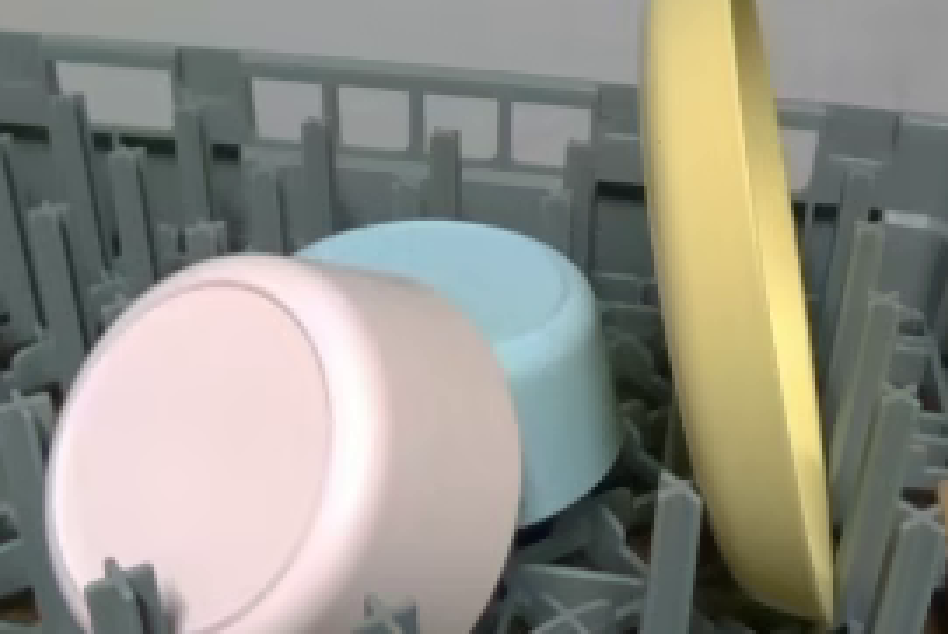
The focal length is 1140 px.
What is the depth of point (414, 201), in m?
0.51
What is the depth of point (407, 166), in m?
0.51
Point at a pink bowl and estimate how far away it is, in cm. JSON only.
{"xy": [285, 457], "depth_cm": 24.6}
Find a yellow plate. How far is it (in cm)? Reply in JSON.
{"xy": [722, 218], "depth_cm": 22.3}
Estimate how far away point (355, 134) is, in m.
0.51
